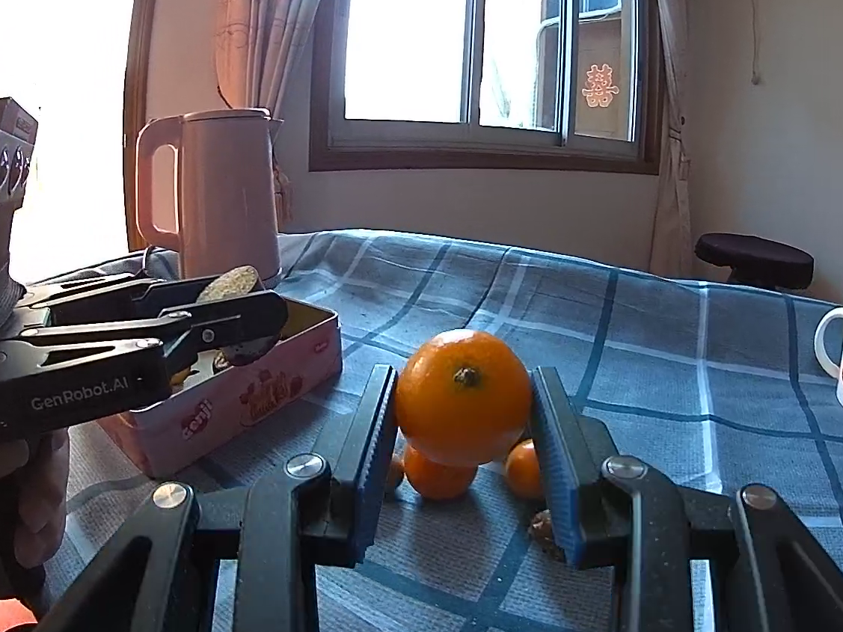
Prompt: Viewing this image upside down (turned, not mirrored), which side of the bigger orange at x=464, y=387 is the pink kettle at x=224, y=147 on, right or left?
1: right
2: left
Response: 1

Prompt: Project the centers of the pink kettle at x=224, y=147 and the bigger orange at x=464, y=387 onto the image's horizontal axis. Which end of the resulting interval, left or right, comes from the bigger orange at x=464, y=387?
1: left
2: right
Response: 2

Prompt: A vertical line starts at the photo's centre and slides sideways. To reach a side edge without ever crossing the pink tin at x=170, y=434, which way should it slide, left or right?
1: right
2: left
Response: 1

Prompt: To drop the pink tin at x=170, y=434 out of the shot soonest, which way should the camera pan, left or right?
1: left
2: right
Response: 2

